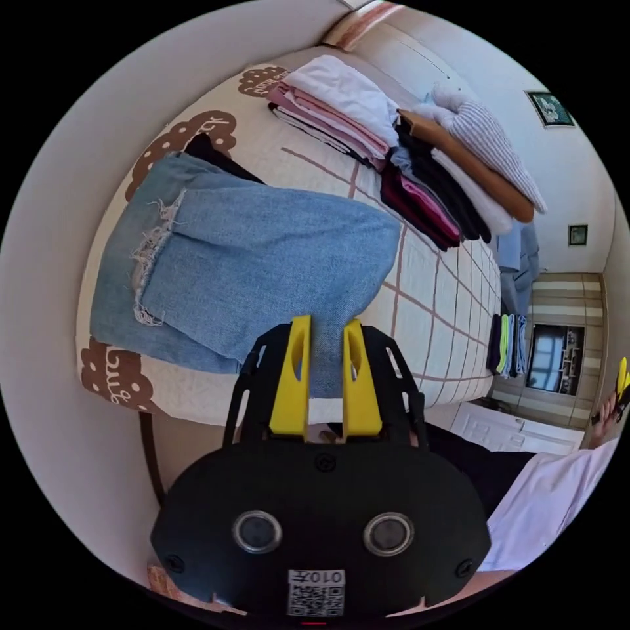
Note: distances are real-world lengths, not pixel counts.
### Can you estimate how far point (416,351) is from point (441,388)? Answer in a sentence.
Measured in 3D, the distance from point (441,388) to point (416,351) is 307 mm.

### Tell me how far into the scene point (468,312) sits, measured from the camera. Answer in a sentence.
The camera sees point (468,312) at a depth of 742 mm.

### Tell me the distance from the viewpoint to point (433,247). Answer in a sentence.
From the viewpoint of this photo, point (433,247) is 564 mm away.

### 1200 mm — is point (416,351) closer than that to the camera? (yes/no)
Yes.

